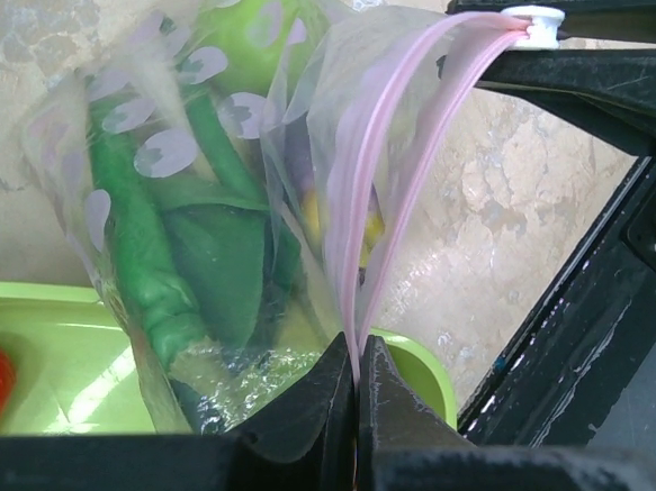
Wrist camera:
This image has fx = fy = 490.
Operator: How distant is the white slider from the gripper fingertips? Give it in cm. Answer in JSON.
Robot: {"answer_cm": 10.1}
